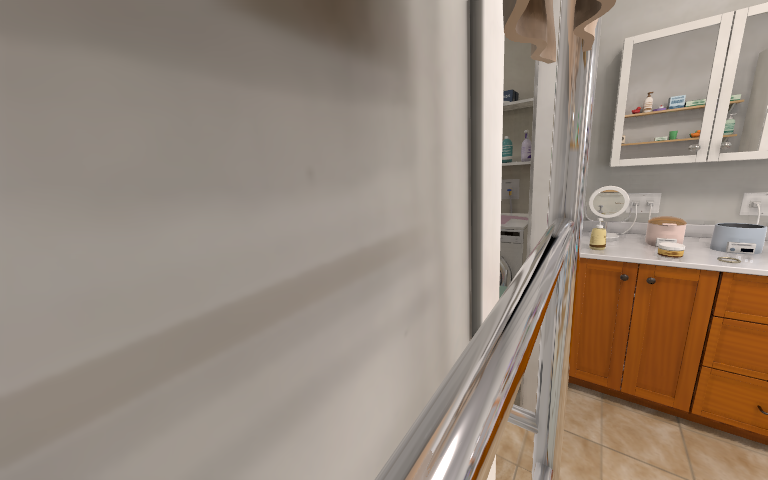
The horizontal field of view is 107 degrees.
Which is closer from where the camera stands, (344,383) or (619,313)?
(344,383)

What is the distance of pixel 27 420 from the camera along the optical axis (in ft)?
0.244

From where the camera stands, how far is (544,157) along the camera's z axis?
1193mm

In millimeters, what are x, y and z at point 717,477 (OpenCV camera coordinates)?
(1380, 983, 1189)

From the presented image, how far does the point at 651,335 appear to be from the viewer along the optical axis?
1.387 metres

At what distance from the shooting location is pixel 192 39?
0.096 m

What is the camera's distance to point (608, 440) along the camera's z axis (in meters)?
1.377

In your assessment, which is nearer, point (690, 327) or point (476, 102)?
point (476, 102)

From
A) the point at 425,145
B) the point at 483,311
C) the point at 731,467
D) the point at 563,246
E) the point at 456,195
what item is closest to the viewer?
the point at 563,246

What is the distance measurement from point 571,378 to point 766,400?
2.378 ft

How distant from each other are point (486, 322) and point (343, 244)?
94 mm

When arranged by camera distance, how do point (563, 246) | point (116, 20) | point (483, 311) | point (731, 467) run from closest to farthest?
point (116, 20) → point (563, 246) → point (483, 311) → point (731, 467)

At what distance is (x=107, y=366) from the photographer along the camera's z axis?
86 millimetres

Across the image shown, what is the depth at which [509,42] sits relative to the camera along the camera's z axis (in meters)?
2.336

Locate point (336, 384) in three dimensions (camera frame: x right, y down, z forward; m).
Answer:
(-0.028, 0.084, 0.168)

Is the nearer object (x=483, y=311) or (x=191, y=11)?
(x=191, y=11)

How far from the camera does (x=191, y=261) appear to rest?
10.2 centimetres

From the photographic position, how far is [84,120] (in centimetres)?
7.8

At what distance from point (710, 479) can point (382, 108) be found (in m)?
1.992

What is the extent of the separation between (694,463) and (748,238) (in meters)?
1.008

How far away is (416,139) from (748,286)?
68.84 inches

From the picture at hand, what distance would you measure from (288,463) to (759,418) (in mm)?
2096

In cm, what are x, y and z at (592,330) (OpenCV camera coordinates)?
(111.1, 48.2, 153.1)
